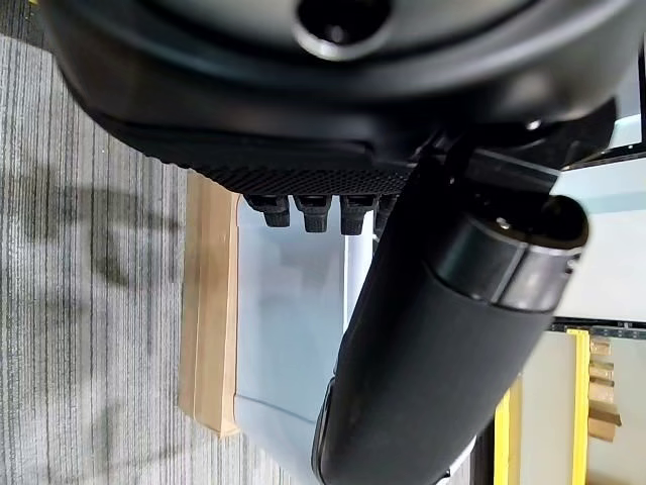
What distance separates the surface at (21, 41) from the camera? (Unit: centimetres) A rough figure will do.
46 centimetres

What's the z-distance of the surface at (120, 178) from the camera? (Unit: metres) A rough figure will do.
0.57 metres

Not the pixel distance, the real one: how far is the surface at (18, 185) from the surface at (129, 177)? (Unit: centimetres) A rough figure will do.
16 centimetres

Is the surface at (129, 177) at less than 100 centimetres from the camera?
yes

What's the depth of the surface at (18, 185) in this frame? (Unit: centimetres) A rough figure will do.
47 centimetres

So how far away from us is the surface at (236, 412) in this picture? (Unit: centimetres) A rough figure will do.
56 centimetres

